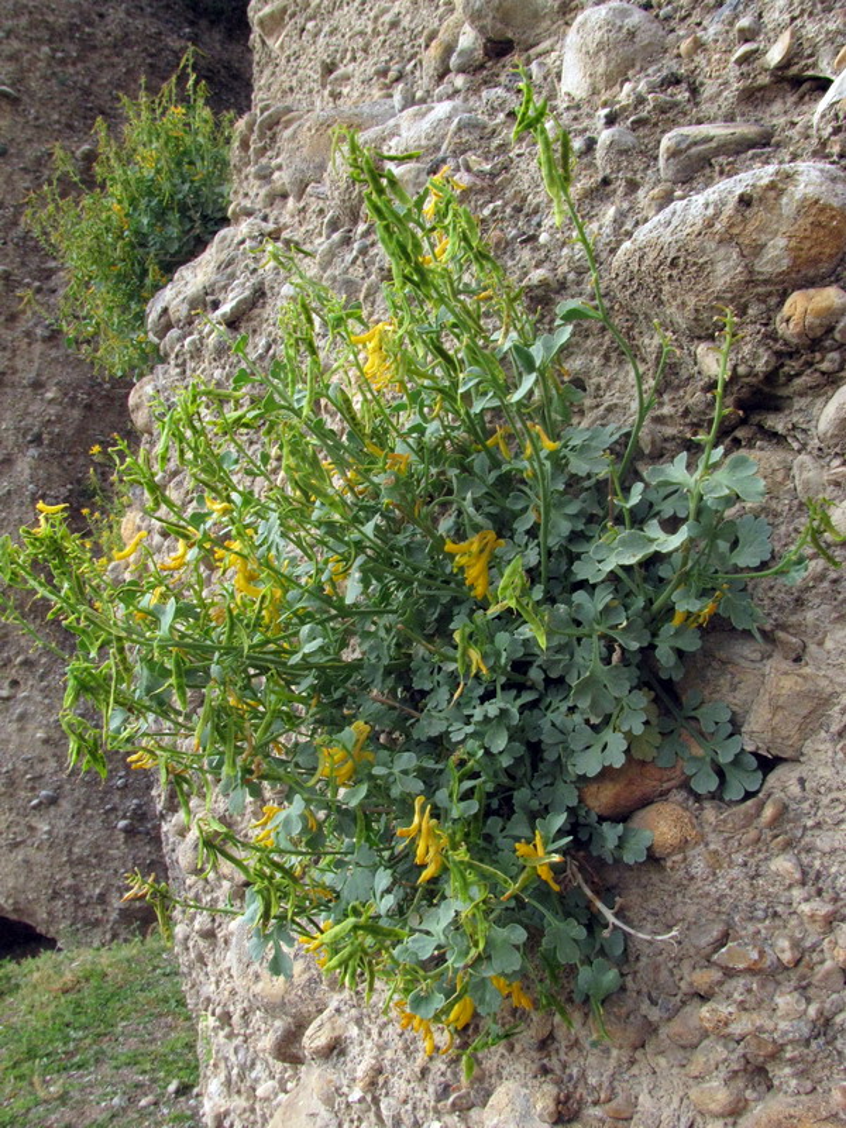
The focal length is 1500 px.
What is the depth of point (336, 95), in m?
1.229
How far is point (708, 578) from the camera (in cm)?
68.6
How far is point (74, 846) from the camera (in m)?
1.578
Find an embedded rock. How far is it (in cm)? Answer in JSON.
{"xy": [707, 147], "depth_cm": 79.9}
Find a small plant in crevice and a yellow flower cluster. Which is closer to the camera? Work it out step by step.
Small plant in crevice: pixel (133, 216), depth ≈ 151.8 cm
Yellow flower cluster: pixel (426, 841), depth ≈ 66.8 cm
Depths: 66.8 < 151.8
Closer: yellow flower cluster
